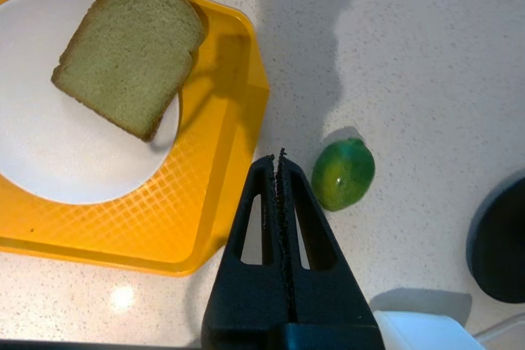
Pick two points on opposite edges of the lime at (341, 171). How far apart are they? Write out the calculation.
Physical size: about 6.7 cm
Endpoints: (327, 145), (357, 201)
Size in pixels = sqrt((357 - 327)^2 + (201 - 145)^2) = 64 px
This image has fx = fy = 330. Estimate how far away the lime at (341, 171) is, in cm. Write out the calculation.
Depth = focal length * physical size / size in pixels = 330 * 6.7 / 64 = 34.5 cm
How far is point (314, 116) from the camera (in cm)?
37.3
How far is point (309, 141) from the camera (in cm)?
37.8
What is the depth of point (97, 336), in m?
0.403
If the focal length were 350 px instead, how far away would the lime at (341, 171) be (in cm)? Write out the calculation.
Depth = focal length * physical size / size in pixels = 350 * 6.7 / 64 = 36.6 cm
